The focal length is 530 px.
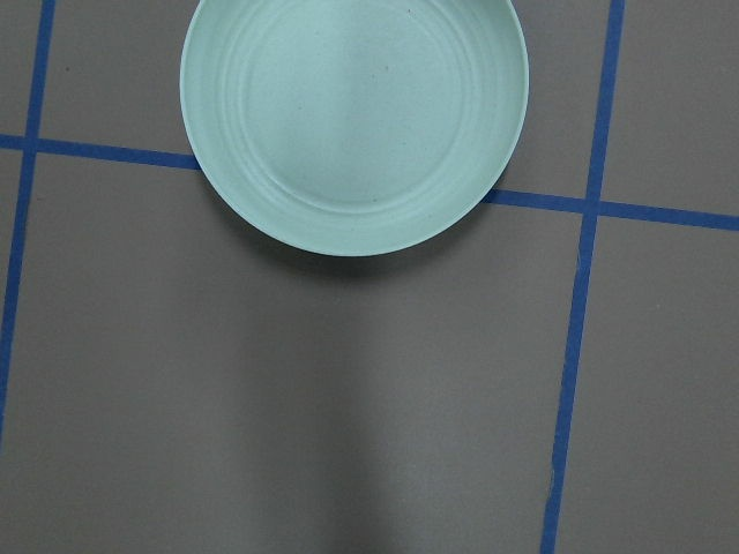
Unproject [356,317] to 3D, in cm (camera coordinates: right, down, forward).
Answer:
(-1.0, 3.1, 38.2)

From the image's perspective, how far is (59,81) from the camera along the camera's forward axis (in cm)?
38.9

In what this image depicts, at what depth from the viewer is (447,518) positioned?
1.248 feet

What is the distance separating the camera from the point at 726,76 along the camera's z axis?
0.368 metres

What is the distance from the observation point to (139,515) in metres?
0.389

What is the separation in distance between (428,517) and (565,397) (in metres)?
0.129

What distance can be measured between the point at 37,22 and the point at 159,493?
0.357 m

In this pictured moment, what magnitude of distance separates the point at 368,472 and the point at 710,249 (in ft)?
0.941

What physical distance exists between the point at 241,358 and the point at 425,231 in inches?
6.33

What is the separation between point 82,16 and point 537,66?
33.1 centimetres

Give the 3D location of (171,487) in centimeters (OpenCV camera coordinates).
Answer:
(-14.5, 15.5, 38.8)

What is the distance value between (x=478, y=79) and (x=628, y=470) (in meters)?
0.293

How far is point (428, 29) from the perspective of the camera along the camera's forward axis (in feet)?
1.220

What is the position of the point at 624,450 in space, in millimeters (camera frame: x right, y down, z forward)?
(179, 124, 374)

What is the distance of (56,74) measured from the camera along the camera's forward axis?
38.9 centimetres

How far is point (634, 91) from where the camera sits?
0.371m

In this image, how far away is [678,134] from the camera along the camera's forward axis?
37.0cm

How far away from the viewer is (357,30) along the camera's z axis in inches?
14.72
